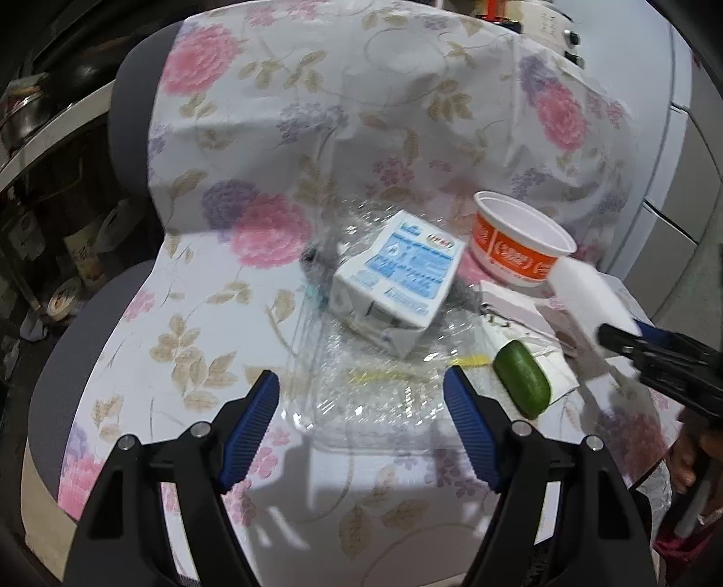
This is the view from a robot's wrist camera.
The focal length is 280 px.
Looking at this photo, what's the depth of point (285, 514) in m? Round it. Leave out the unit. 0.12
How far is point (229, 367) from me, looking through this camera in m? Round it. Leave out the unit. 0.20
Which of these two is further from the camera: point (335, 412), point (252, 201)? point (252, 201)
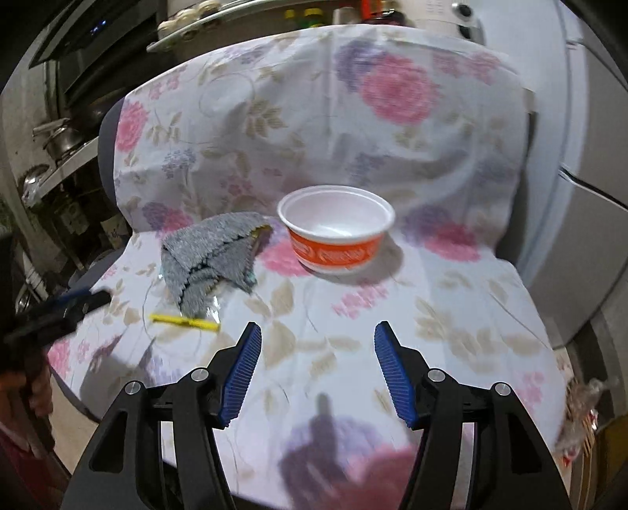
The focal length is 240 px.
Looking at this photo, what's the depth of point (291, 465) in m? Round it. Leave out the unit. 0.14
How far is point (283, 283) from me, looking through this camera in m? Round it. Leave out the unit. 0.30
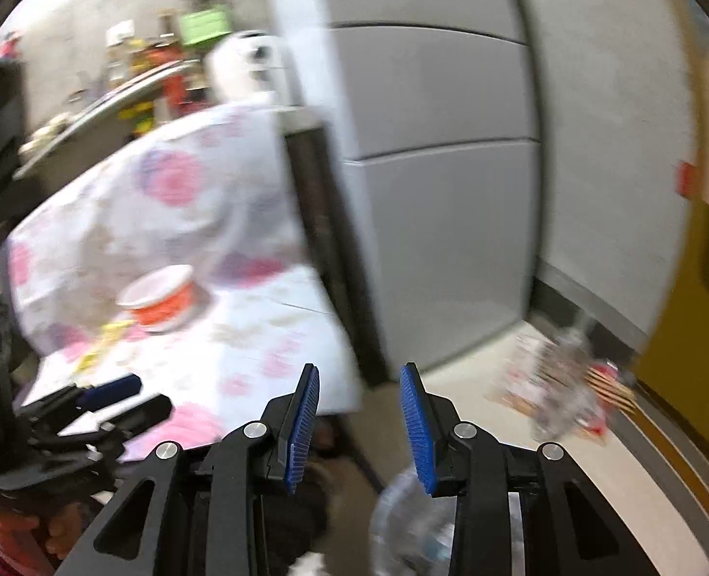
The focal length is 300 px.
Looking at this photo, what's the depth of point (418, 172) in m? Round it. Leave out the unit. 0.54
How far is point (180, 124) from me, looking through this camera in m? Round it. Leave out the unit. 0.44
